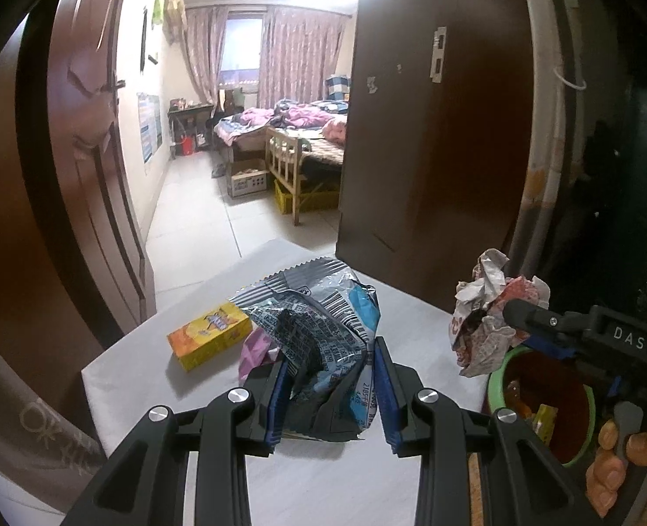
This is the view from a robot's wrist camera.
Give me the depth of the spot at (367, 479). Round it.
9 inches.
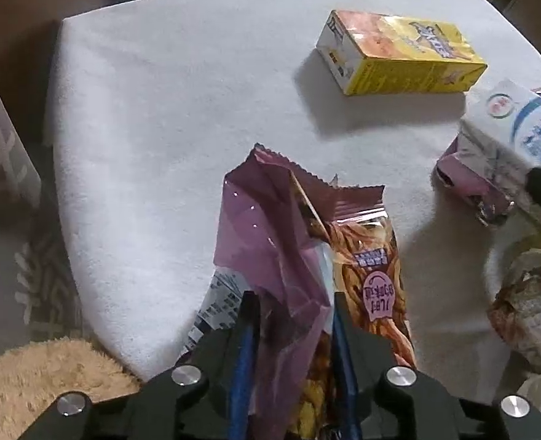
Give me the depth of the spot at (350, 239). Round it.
5 inches.
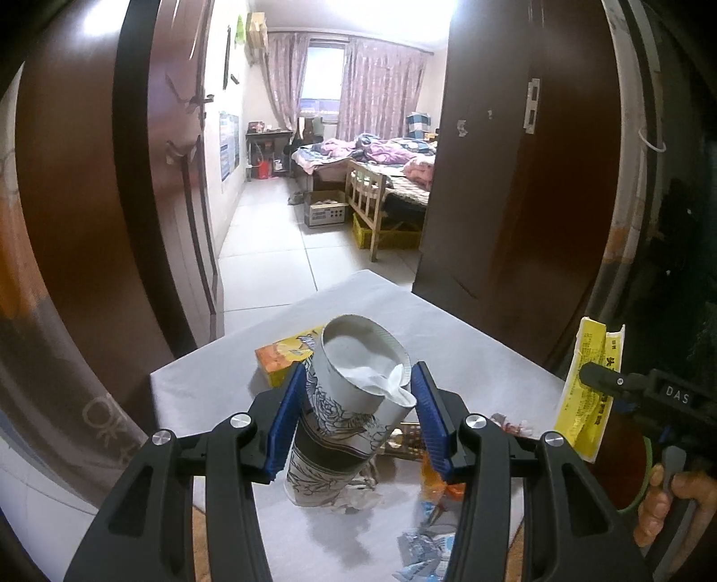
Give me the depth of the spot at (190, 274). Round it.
25 inches.
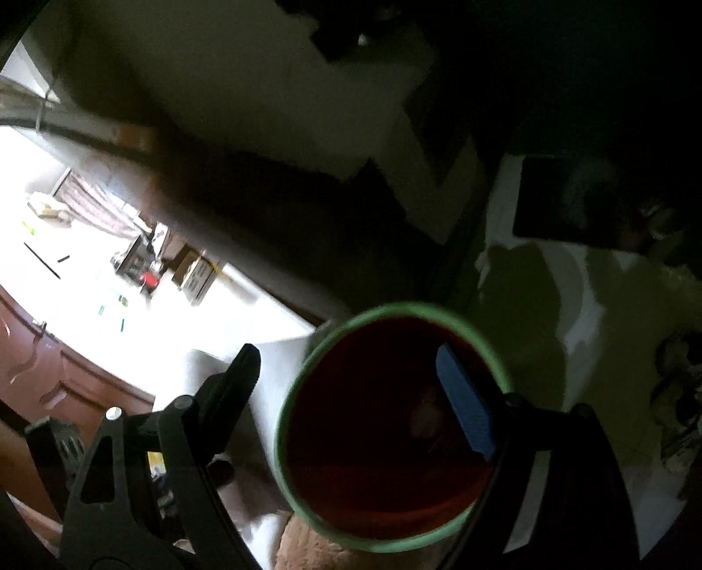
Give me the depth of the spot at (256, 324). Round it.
49 inches.
